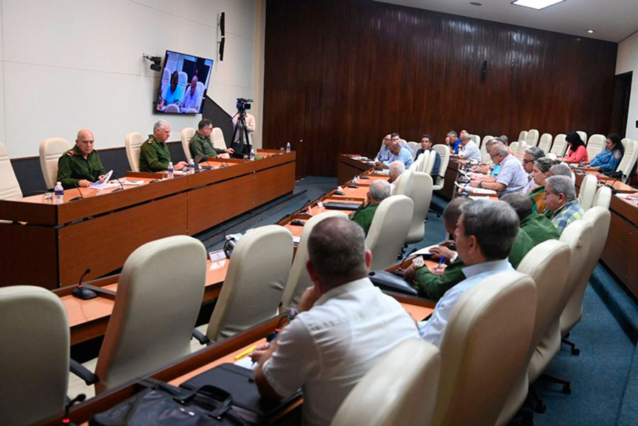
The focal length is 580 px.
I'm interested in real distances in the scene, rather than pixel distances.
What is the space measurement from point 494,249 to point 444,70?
12174 millimetres

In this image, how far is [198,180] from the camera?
6137mm

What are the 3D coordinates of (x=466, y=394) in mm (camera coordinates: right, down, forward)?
(385, 474, 1509)

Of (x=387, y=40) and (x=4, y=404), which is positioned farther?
(x=387, y=40)

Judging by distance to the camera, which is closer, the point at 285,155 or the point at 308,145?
the point at 285,155

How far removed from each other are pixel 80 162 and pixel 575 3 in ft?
30.6

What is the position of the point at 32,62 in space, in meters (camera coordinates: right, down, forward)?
(-3.09, -1.63, 6.23)

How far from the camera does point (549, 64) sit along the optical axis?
14.1m

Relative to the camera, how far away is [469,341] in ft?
4.70

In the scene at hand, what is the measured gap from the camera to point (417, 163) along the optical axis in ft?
25.0

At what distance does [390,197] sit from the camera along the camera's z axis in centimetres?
371

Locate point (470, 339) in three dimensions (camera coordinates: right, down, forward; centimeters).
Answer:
(38, 31, 143)

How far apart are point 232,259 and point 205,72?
27.2ft

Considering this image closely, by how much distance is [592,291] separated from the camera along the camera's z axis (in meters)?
5.27

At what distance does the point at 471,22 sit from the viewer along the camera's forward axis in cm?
1353

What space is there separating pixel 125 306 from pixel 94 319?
0.51m

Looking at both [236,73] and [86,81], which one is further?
[236,73]

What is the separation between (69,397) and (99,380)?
0.73 ft

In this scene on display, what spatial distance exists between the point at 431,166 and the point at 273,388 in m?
7.27

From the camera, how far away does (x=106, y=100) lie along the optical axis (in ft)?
24.9

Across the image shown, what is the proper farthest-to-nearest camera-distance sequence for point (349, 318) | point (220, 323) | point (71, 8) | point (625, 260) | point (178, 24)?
point (178, 24), point (71, 8), point (625, 260), point (220, 323), point (349, 318)

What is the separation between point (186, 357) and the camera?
6.24ft

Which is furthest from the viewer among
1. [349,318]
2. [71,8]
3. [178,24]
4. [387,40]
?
[387,40]
